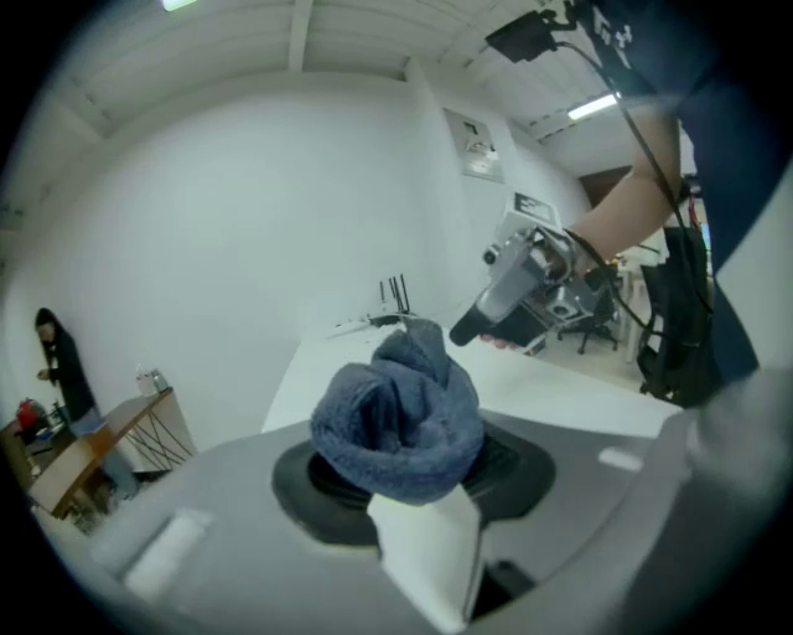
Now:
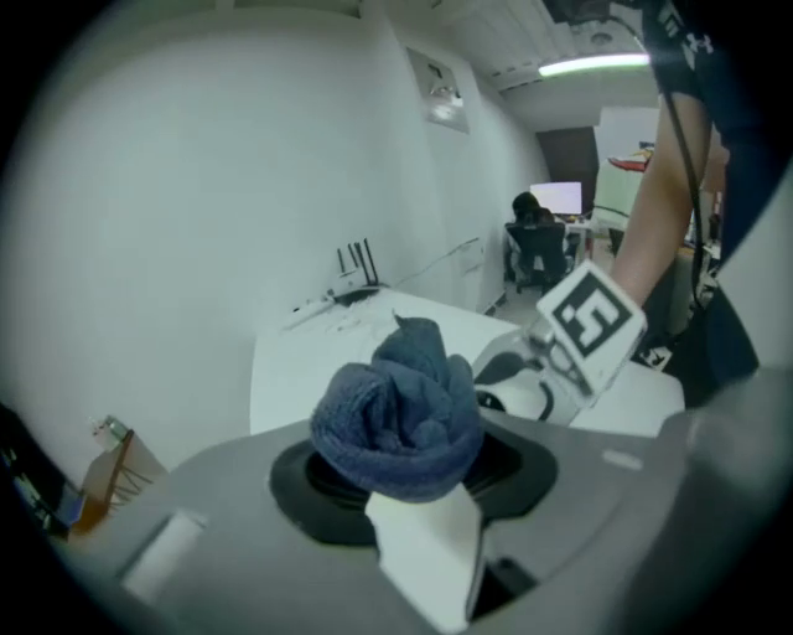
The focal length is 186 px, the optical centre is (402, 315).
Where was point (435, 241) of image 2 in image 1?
[468, 280]
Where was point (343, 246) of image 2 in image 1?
[385, 279]
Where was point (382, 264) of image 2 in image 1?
[414, 296]
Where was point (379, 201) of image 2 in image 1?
[420, 243]
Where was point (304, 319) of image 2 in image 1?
[341, 333]
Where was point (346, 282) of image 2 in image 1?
[381, 308]
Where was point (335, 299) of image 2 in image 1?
[370, 321]
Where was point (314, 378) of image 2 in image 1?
[333, 372]
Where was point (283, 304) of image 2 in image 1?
[324, 320]
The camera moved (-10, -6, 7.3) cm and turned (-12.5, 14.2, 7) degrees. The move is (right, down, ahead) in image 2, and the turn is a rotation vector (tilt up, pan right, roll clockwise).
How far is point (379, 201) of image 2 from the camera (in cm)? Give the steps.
Same point in image 1: (420, 243)
Lens distortion: too large to triangulate
Depth by eye ≈ 93.5 cm
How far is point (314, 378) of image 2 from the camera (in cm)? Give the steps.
Same point in image 1: (333, 372)
Lens distortion: too large to triangulate
Depth by eye ≈ 40.5 cm
